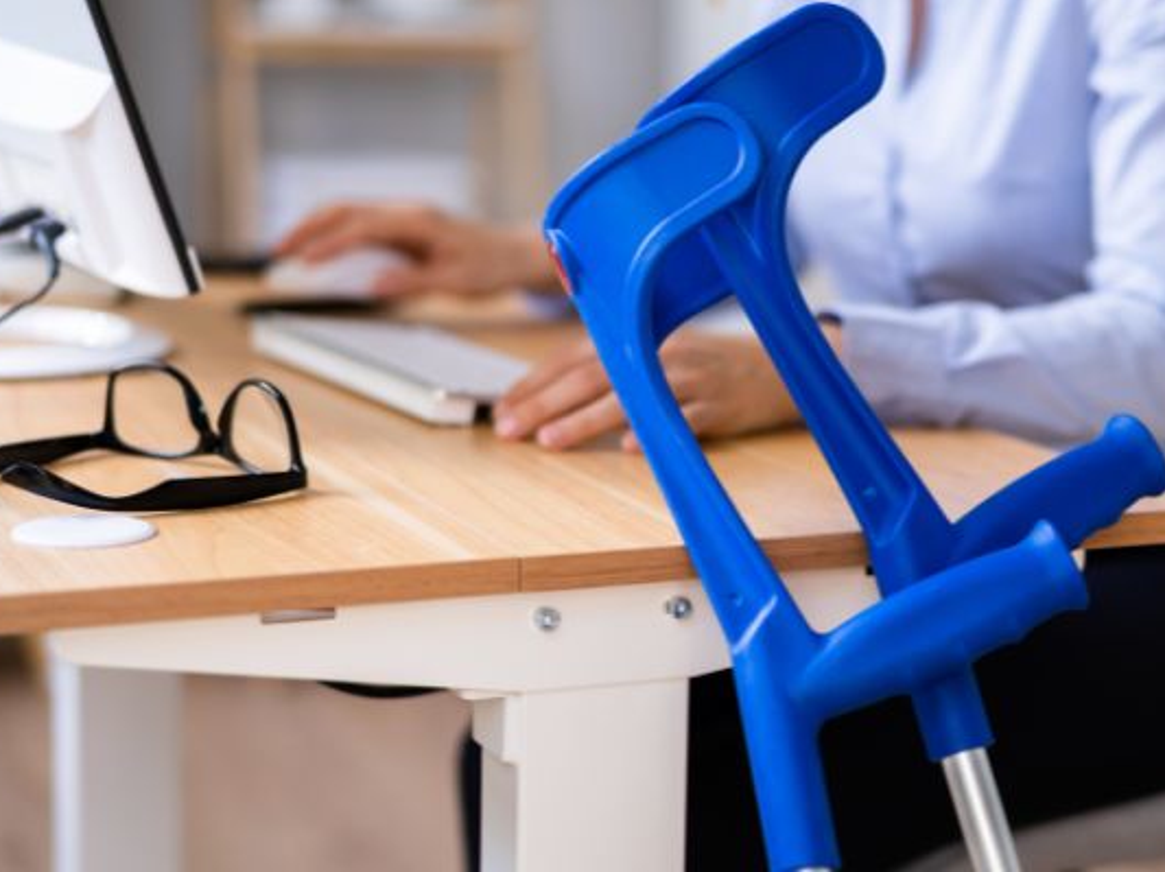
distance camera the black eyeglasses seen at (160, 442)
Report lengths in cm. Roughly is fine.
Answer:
Approximately 166 cm.
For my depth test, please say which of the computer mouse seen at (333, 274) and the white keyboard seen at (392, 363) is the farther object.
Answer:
The computer mouse.
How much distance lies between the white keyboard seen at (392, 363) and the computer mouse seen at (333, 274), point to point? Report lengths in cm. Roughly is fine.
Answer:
Approximately 33 cm.
